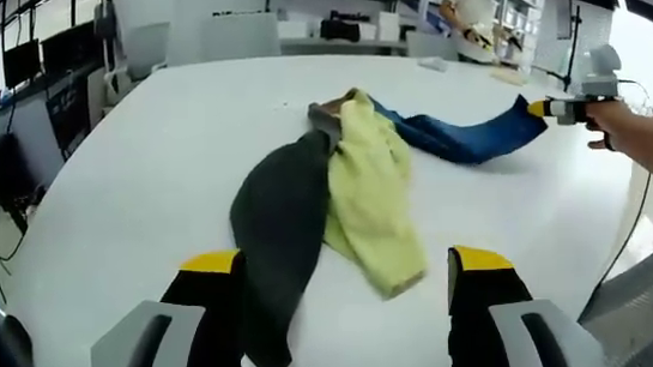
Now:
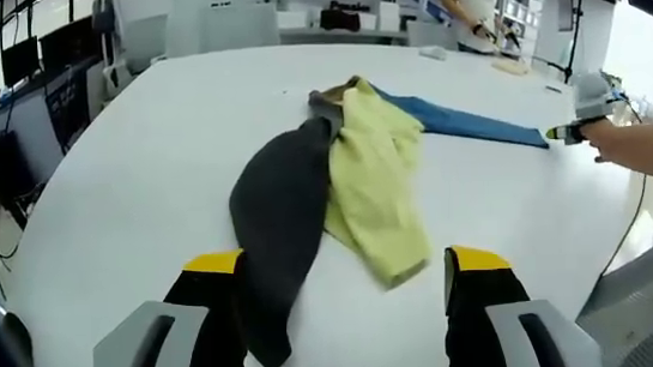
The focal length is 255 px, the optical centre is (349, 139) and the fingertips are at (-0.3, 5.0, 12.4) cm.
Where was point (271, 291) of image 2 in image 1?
[271, 299]
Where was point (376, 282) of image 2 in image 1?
[375, 292]
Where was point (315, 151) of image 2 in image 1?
[314, 164]
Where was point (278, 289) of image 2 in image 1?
[278, 297]
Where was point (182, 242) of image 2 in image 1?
[181, 251]
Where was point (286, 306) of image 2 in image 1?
[287, 315]
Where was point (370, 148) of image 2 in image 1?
[368, 161]
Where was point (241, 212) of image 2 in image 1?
[241, 224]
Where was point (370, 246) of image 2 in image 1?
[369, 257]
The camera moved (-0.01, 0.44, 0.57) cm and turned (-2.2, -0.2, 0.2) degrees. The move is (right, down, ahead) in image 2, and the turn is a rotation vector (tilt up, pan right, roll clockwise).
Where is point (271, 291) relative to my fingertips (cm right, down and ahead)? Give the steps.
Match in image 1: (271, 299)
Lens distortion: too large to triangulate
Estimated depth: about 14.9 cm
Right of the camera: about -5.5 cm
Down from the camera: about 10.6 cm
From the fingertips = (right, down, depth) - fingertips = (-5.5, 10.6, 14.9) - (-0.3, 5.0, 12.4) = (-5.2, 5.6, 2.5) cm
Between the fingers? no
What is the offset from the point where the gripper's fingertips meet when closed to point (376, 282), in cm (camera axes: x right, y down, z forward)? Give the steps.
Match in image 1: (375, 292)
Lens distortion: too large to triangulate
Estimated depth: about 18.4 cm
Right of the camera: about 2.2 cm
Down from the camera: about 11.7 cm
From the fingertips = (right, down, depth) - fingertips = (2.2, 11.7, 18.4) - (-0.3, 5.0, 12.4) = (2.5, 6.7, 6.0) cm
Between the fingers? no
